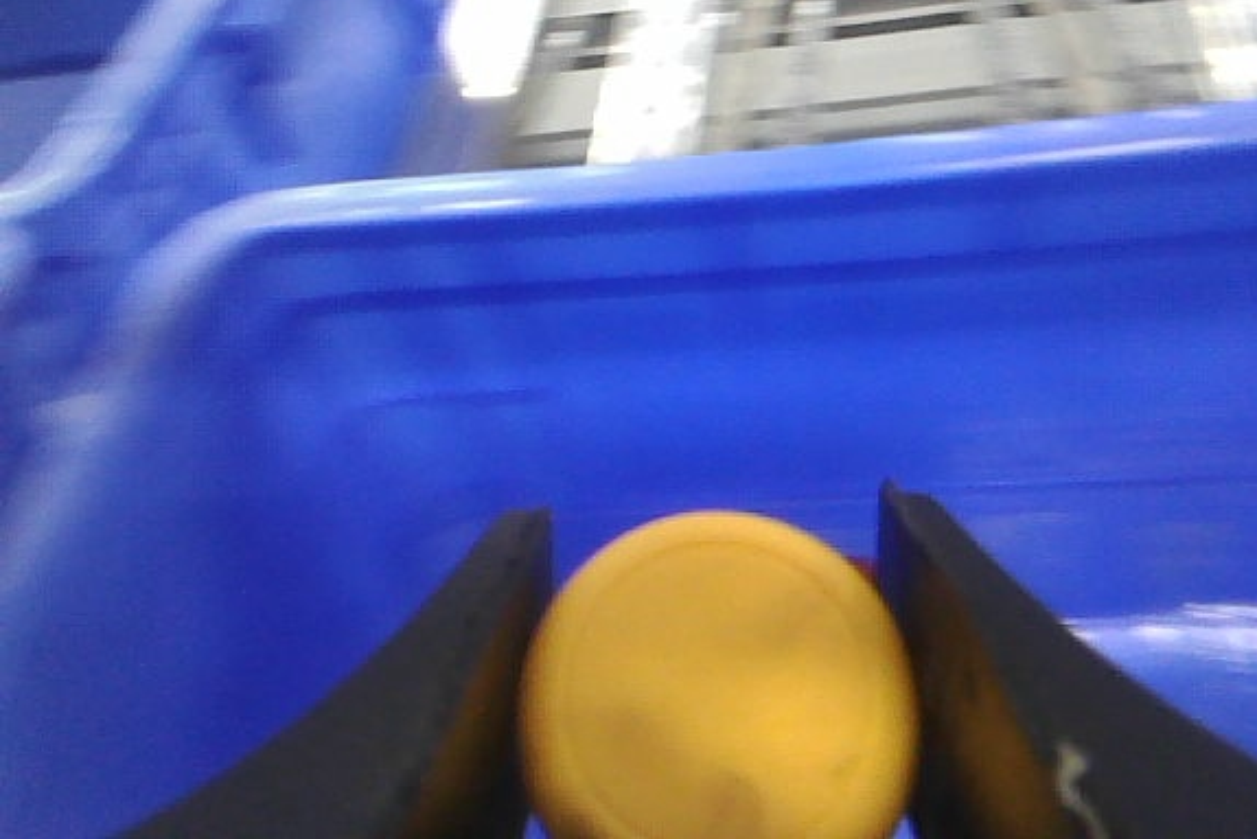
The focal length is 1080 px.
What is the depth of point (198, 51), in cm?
37.9
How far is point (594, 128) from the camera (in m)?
0.56
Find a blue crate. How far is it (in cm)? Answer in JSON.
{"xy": [1102, 334], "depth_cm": 30.2}
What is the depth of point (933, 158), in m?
0.26
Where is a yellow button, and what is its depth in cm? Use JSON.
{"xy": [717, 691], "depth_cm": 9.5}
